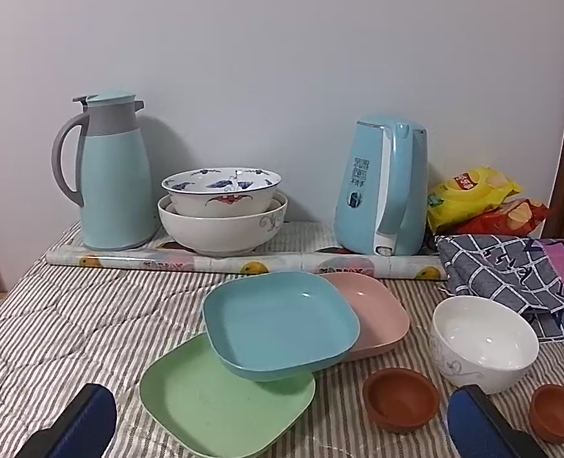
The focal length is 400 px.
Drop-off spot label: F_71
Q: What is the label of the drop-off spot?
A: F_71
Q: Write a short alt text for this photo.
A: Colourful plates, bowls and light blue jugs on a striped cover.
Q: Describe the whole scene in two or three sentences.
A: Green, blue and pink plates overlap on a striped cover, with small brown bowls and a white bowl to their right. Behind them are a light blue jug, two stacked white bowls, a light blue kettle-like container and yellow and red snack bags, along with a patterned roll. A dark checked cloth lies at the right, and two dark gripper fingers show at the bottom.
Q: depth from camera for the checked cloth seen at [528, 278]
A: approximately 19.1 inches
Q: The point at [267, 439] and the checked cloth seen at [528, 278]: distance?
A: approximately 16.7 inches
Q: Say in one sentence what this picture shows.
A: Plates, bowls, two light blue jug-like containers and some snack bags are set out on a striped cover against a pale wall.
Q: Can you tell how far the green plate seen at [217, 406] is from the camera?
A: approximately 13.2 inches
